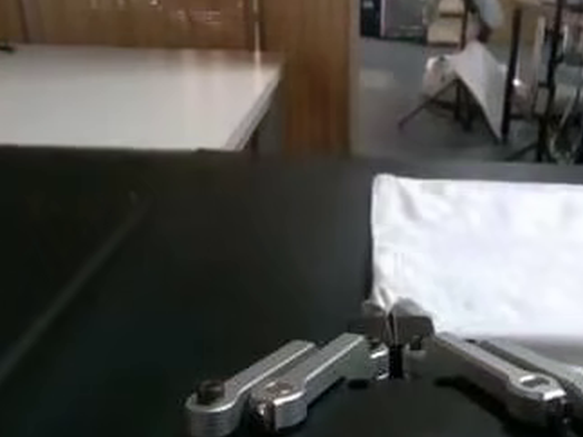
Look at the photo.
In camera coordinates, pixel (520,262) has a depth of thirty-nine centimetres.
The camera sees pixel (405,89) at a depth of four hundred fourteen centimetres.
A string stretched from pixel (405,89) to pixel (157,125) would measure three hundred sixty-seven centimetres.
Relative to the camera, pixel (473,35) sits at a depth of four hundred four centimetres.
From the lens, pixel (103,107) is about seventy-seven centimetres away.
